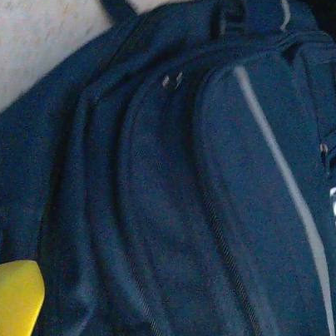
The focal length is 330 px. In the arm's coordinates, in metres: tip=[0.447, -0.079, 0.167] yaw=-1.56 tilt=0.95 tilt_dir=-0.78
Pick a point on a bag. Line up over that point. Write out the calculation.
Bag: at (205, 171)
Where the gripper would land: (74, 251)
Offset right in the picture ~ 0.044 m
Offset up in the picture ~ 0.039 m
Picture right, in the arm's axes = (cos(yaw), sin(yaw)) = (cos(-1.56), sin(-1.56)) = (0.011, -1.000)
Picture up, in the arm's axes = (-sin(yaw), cos(yaw)) = (1.000, 0.011)
Move = offset right * picture right + offset up * picture up = 0.044 * (0.011, -1.000) + 0.039 * (1.000, 0.011) = (0.039, -0.044) m
Target = tip + move = (0.447, -0.079) + (0.039, -0.044) = (0.486, -0.123) m
Length of the move = sqrt(0.039**2 + (-0.044)**2) = 0.059 m
Lined up already (within 0.02 m)? 0.059 >= 0.02, so no
